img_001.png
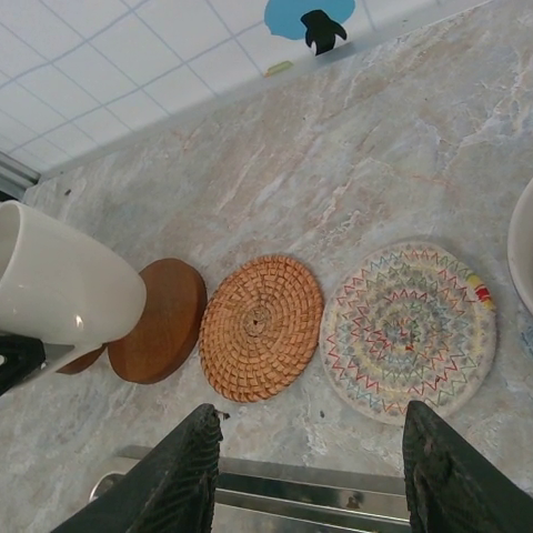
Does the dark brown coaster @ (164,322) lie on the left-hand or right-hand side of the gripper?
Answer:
Left
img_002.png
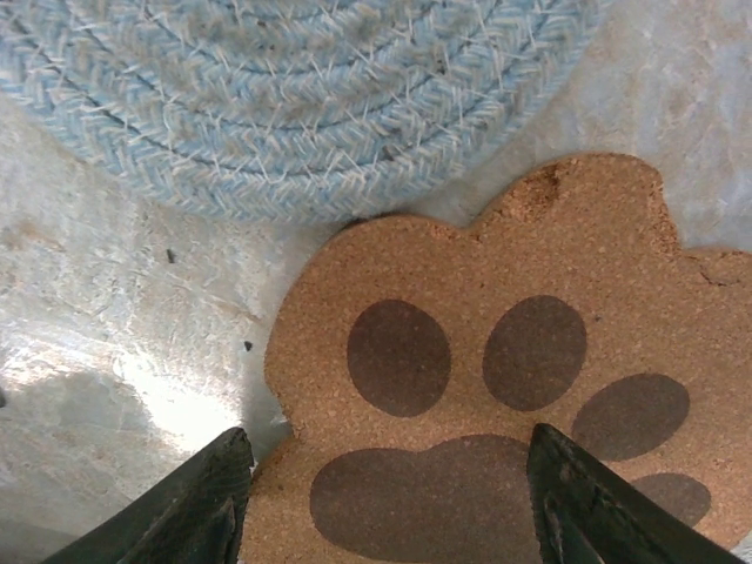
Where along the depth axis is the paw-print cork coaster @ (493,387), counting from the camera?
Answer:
About 0.091m
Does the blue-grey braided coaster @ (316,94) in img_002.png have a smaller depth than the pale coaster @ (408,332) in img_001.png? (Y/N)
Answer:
Y
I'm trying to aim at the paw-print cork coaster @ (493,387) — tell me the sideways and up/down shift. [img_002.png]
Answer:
0.020m to the right, 0.014m up
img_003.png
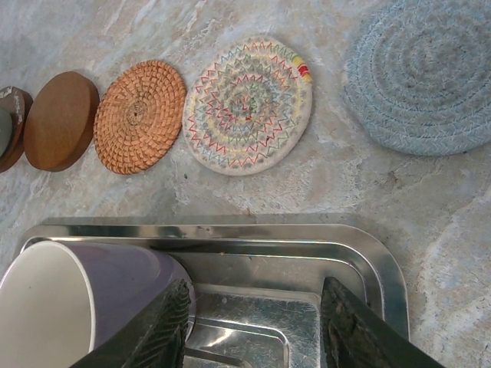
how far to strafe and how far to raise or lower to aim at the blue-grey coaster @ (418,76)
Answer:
0.094m to the right, 0.054m up
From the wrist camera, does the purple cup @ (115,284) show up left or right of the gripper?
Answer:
Left
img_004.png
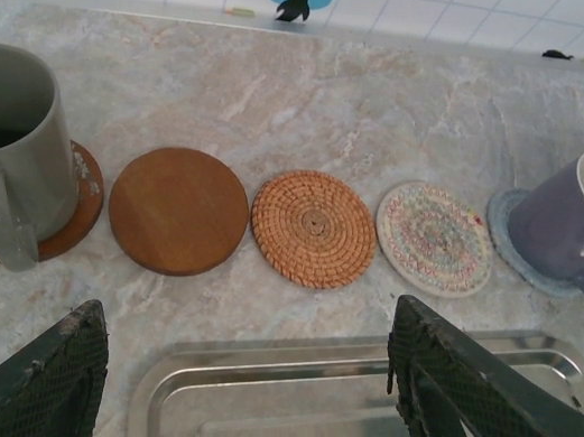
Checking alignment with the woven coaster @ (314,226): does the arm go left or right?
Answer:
Right
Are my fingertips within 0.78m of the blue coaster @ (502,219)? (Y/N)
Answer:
Y
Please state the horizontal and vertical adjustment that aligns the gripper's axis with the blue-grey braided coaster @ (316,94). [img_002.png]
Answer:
0.012m to the left, 0.068m up
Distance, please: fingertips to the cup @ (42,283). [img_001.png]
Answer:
About 0.226m
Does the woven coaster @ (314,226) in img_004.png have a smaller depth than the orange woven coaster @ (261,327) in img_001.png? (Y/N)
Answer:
N
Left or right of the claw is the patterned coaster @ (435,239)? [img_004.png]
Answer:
Right
